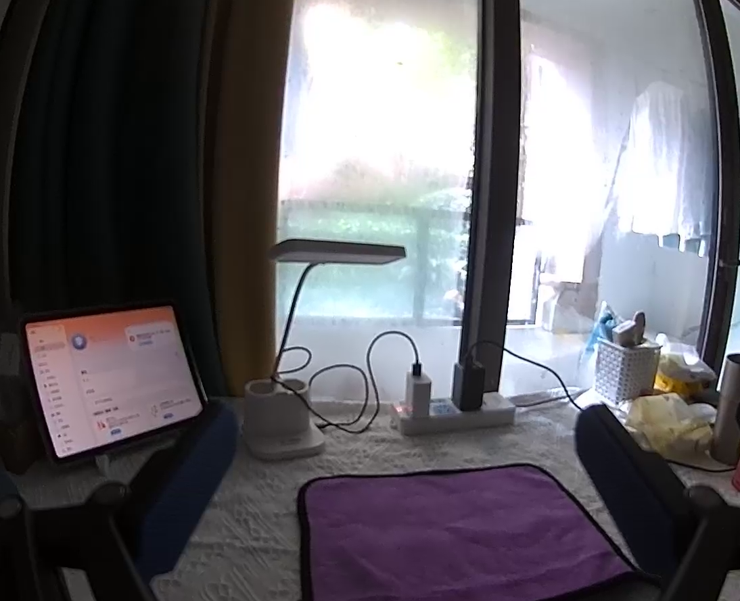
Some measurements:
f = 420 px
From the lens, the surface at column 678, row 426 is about 0.441 m away.
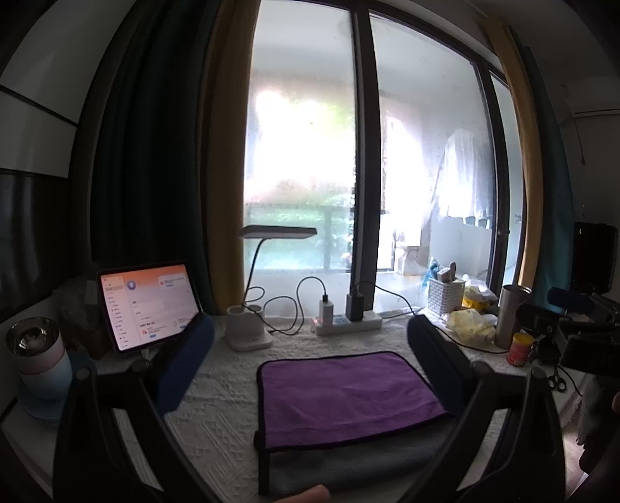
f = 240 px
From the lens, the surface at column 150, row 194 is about 0.494 m away.
